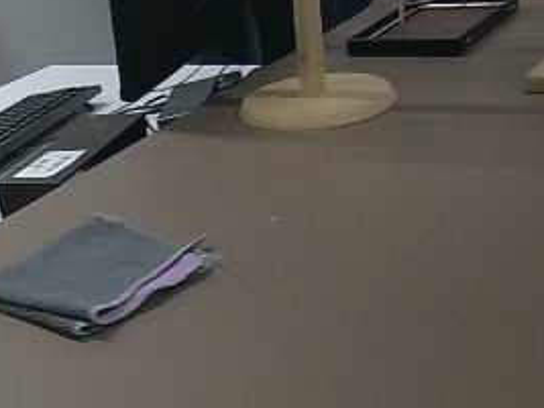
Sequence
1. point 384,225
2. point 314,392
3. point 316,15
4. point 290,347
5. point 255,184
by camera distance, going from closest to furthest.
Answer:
point 314,392 → point 290,347 → point 384,225 → point 255,184 → point 316,15

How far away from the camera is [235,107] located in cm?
98.9

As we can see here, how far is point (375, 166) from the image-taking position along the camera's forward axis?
77.4cm

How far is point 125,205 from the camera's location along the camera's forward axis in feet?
2.512

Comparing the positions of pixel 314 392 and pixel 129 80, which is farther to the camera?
pixel 129 80

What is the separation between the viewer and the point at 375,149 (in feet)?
2.658

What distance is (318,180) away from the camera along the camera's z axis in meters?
0.762

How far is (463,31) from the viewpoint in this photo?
1.098 meters

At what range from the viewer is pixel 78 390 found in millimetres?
509

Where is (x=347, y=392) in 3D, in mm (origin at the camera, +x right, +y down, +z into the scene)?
(38, 95, 483)

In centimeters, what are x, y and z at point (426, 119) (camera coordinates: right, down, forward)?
(13.5, -7.4, 87.3)

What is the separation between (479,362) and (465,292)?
74 mm

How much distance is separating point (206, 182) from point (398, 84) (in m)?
0.280

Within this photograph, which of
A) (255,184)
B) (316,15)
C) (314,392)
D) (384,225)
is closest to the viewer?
(314,392)

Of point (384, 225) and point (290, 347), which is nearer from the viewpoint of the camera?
point (290, 347)

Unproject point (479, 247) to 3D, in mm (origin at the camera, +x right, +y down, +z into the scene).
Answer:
(129, 28, 620)

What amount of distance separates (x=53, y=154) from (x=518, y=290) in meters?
0.628

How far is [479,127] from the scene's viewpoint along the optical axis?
2.727 feet

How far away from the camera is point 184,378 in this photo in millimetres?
510

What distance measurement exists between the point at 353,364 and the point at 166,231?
9.49 inches

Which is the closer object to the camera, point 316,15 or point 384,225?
point 384,225

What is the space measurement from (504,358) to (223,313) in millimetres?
166

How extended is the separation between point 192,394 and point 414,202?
0.883 feet
